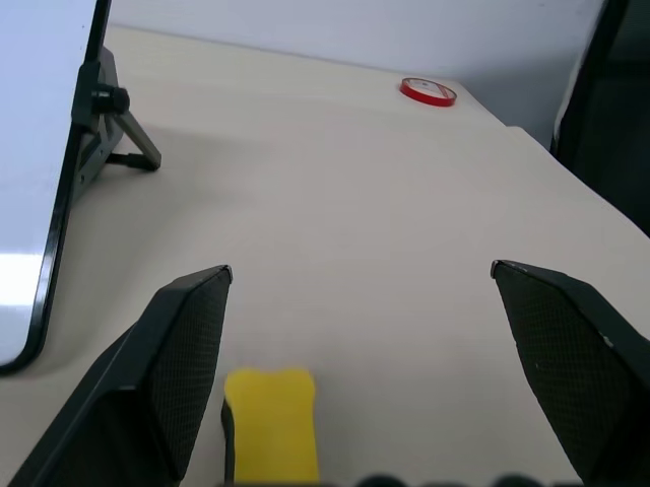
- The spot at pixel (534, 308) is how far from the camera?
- 8.5 cm
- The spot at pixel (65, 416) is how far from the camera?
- 5.7 cm
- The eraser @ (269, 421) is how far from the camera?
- 13.9 cm
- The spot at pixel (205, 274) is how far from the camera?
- 9.2 cm
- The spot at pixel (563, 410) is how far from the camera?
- 7.4 cm
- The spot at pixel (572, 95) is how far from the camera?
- 58.4 cm
